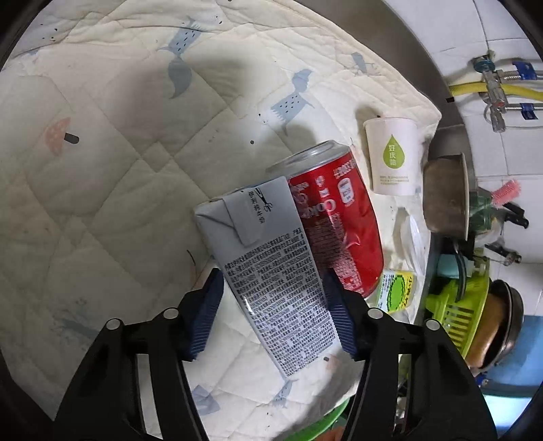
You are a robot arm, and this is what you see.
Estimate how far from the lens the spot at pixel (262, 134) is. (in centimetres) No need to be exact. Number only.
15
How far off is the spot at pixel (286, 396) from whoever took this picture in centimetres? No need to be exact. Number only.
17
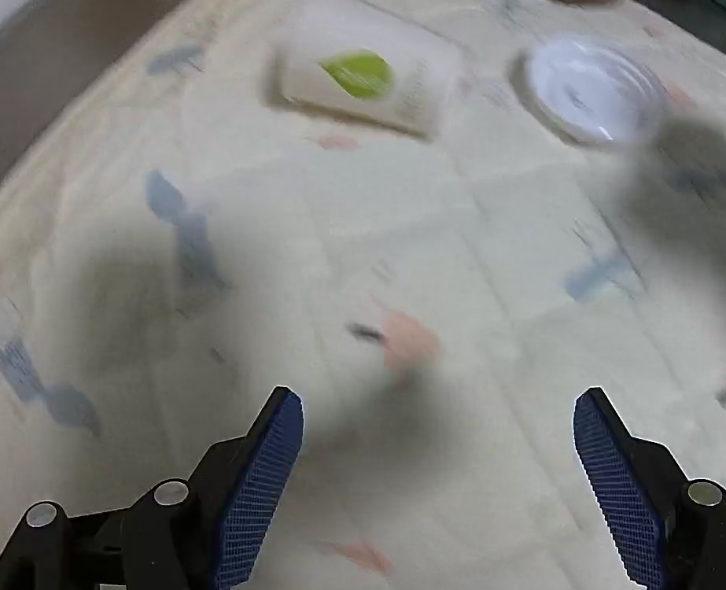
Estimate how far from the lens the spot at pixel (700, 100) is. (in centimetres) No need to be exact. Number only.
28
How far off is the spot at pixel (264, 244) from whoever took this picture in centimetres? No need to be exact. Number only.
23
